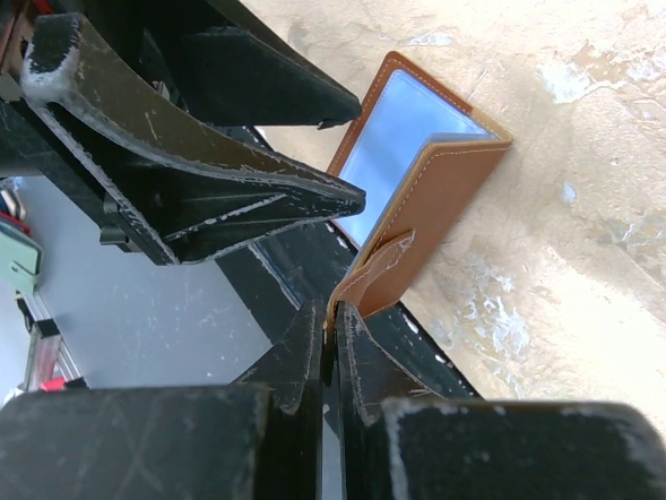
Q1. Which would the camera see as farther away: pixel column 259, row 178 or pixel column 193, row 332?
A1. pixel column 193, row 332

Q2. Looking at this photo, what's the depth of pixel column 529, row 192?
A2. 8.1in

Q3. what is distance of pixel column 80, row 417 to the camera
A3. 1.3in

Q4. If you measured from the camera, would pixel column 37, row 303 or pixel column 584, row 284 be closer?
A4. pixel column 584, row 284

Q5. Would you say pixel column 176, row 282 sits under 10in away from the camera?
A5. no

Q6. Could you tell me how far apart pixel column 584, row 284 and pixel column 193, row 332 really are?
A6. 12.9in

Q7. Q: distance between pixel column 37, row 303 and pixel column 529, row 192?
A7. 28.9in

